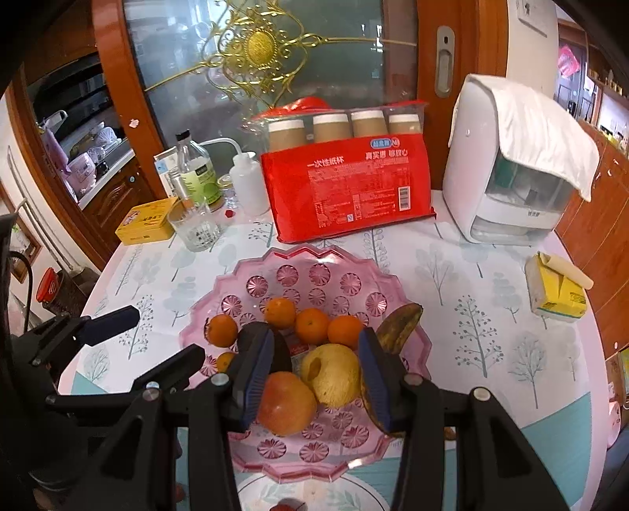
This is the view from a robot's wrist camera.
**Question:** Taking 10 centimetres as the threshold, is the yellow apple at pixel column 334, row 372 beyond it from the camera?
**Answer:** yes

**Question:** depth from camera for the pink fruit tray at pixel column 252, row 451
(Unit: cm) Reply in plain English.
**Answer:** Its depth is about 17.6 centimetres.

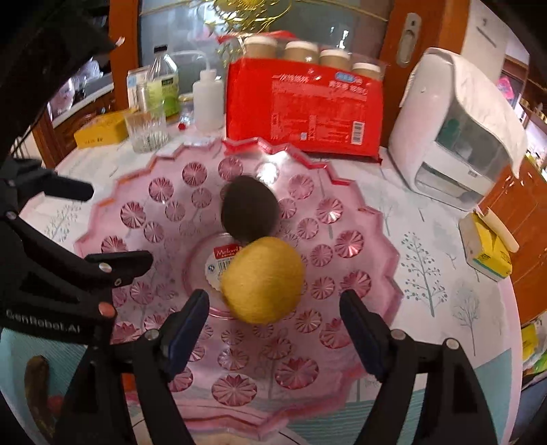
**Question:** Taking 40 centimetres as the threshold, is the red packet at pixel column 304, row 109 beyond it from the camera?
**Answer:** no

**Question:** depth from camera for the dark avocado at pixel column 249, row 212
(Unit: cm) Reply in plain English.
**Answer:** Its depth is about 19.8 centimetres.

